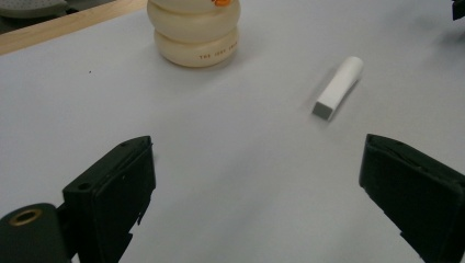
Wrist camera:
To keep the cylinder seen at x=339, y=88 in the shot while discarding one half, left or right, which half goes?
left

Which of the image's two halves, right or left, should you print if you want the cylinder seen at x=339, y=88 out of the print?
left

